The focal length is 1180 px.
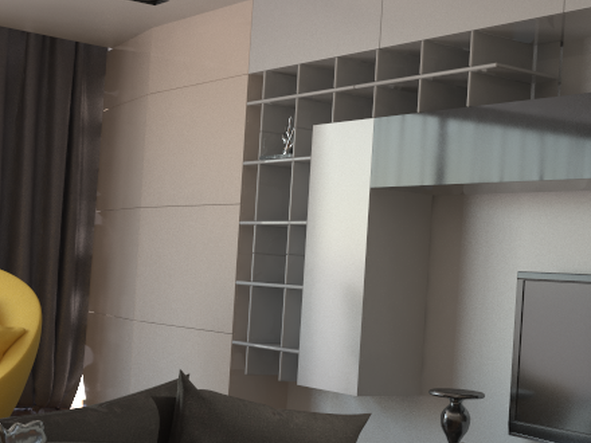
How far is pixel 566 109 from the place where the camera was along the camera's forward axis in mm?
4458

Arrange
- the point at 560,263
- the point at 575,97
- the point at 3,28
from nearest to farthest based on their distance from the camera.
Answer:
the point at 575,97, the point at 560,263, the point at 3,28

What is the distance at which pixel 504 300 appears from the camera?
518cm

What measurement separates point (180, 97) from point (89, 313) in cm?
199

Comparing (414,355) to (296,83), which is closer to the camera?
(414,355)

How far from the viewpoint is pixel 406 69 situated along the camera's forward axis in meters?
5.55

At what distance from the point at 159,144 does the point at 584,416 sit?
349 centimetres

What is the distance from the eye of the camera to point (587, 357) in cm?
458

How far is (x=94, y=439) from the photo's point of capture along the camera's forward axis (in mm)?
2302

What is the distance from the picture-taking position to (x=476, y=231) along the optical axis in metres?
5.37

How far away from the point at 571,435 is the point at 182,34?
3583 mm

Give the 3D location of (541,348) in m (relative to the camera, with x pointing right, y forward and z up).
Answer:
(1.01, 4.79, -0.52)

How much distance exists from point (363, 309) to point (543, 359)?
0.96m

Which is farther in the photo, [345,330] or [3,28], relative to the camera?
[3,28]

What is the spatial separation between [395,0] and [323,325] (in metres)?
1.55

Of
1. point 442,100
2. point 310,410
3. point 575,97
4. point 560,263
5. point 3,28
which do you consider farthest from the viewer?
point 3,28

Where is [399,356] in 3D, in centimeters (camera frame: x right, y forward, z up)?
(49, 552, -64)

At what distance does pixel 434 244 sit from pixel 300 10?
1401 mm

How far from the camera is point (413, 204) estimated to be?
5574mm

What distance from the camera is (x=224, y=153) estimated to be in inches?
257

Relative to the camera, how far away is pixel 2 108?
25.6ft

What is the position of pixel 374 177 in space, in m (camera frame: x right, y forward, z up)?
(0.36, 5.41, 0.20)

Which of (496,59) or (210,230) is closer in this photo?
(496,59)
